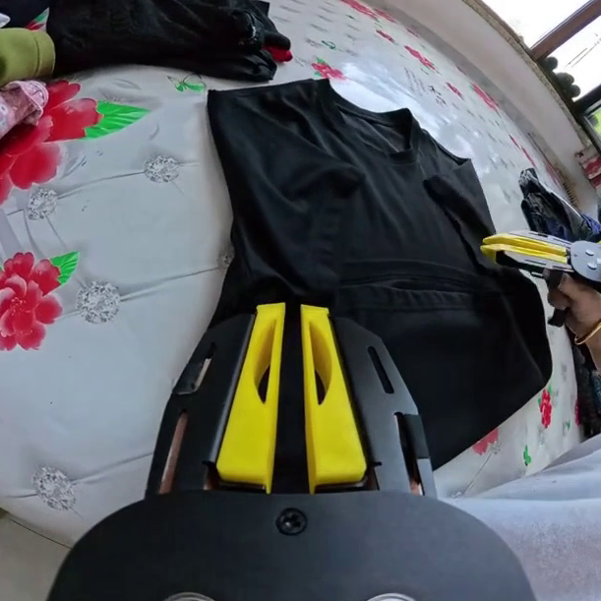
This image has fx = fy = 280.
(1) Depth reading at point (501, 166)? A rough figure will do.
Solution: Roughly 684 mm
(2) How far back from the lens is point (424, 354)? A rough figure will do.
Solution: Roughly 293 mm
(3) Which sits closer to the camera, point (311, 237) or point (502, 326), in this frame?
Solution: Point (311, 237)
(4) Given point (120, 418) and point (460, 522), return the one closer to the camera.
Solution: Point (460, 522)
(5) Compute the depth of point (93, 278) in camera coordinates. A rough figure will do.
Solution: Roughly 186 mm
